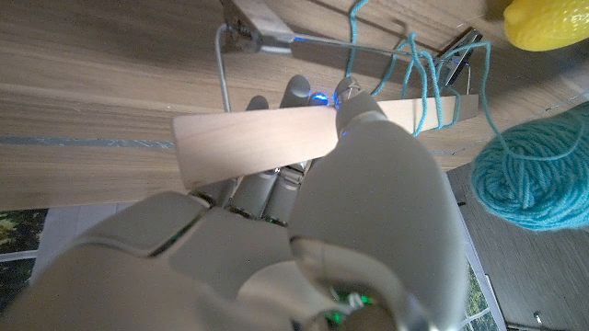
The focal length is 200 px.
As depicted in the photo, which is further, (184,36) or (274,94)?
(274,94)

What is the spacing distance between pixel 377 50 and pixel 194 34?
17.6cm

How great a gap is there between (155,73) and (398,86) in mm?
299

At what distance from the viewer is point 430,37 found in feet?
0.739

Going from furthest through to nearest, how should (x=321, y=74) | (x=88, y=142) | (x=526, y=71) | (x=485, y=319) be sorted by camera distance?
(x=485, y=319), (x=526, y=71), (x=88, y=142), (x=321, y=74)

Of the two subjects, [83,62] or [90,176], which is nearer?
[83,62]

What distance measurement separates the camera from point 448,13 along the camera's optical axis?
0.200 metres

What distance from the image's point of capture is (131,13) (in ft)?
0.501

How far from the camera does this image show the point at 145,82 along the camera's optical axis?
0.679ft

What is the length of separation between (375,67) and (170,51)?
22.2cm

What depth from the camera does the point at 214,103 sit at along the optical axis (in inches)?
9.99

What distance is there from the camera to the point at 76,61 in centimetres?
17.5

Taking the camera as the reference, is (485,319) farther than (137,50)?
Yes

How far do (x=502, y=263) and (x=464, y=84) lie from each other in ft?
6.319

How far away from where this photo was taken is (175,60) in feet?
0.630

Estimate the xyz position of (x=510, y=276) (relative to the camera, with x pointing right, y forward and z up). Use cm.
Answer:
(155.3, 149.9, -70.3)

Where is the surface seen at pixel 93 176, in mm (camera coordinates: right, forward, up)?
(-352, 351, -5)

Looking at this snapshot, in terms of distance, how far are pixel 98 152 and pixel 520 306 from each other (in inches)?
93.00

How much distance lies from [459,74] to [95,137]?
1.662ft

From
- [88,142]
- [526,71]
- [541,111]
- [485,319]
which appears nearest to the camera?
[88,142]

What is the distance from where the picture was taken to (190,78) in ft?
0.697

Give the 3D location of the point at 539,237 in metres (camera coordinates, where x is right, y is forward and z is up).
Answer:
(1.629, 1.381, -0.406)

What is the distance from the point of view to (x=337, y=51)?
21.9cm
